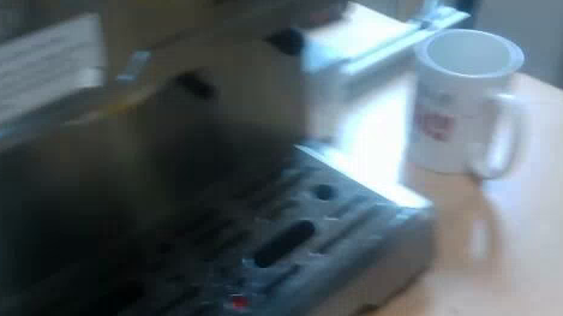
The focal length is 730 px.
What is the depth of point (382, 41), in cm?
74.4
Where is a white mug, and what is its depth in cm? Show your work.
Location: (444, 130)
Edges: (464, 172), (473, 30)
Apparent span = sqrt((473 - 464)**2 + (172 - 30)**2) = 142 px
Real span ~ 11.8 cm
Depth = focal length * real span / apparent span = 730 * 11.8 / 142 = 60.7 cm
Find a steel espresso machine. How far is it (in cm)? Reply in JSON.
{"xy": [143, 240], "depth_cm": 46.2}
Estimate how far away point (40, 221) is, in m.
0.41
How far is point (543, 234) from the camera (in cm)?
56.8
